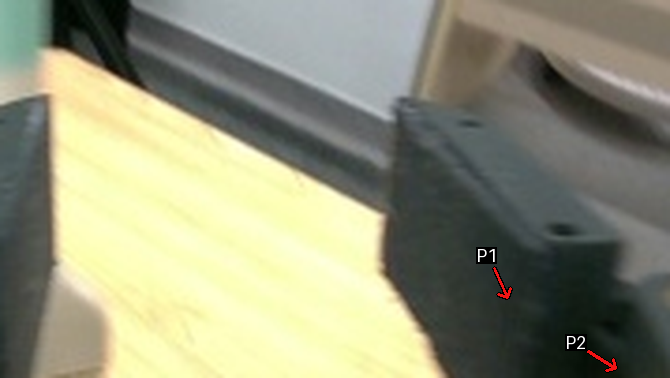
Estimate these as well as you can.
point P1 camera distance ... 0.081 m
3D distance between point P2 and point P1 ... 0.010 m
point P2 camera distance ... 0.077 m
